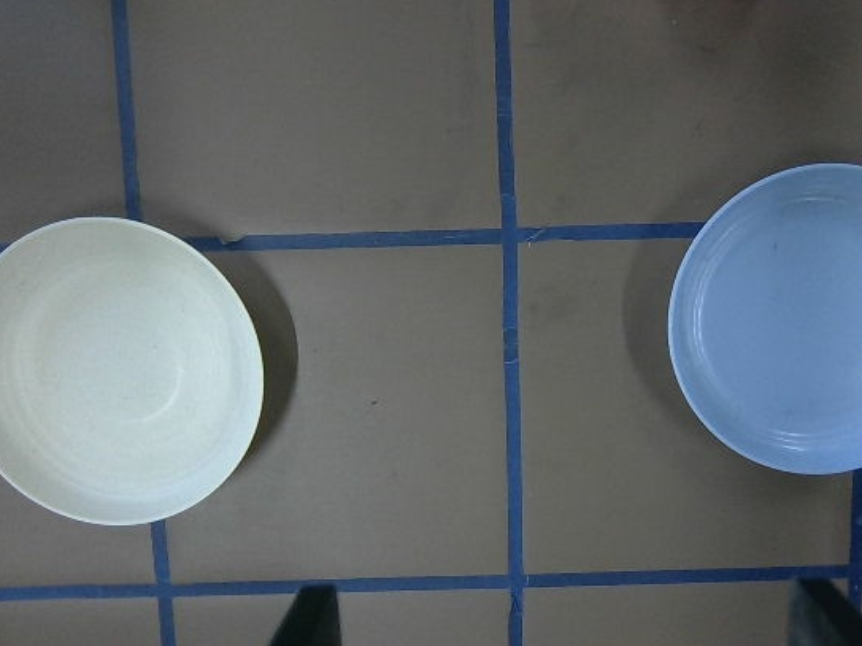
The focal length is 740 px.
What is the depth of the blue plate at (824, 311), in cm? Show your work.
True span: about 19.9 cm
Opposite edges: (823, 164), (823, 472)
Apparent span = 472 - 164 = 308 px
Distance from the camera = focal length * true span / apparent span = 740 * 19.9 / 308 = 47.8 cm
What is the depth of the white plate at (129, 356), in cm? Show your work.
True span: about 19.9 cm
Opposite edges: (128, 221), (128, 522)
Apparent span = 522 - 221 = 301 px
Distance from the camera = focal length * true span / apparent span = 740 * 19.9 / 301 = 48.9 cm
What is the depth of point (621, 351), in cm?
49.9
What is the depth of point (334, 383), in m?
0.501
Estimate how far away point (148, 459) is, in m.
0.500
